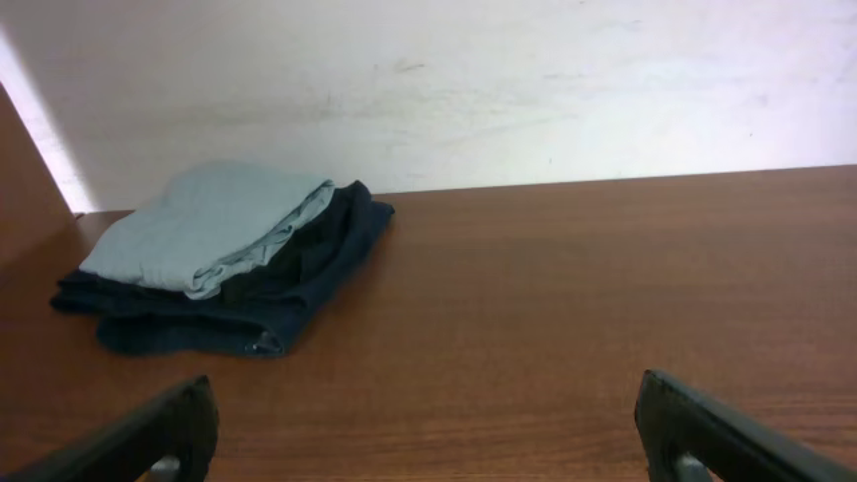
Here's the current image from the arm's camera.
Given the gripper's current pointing direction, how far ahead of the fingertips is the grey garment at pixel (201, 220) (centimetres)? Just the number. 32.7
Would you say the grey garment at pixel (201, 220) is left or right of the gripper? left
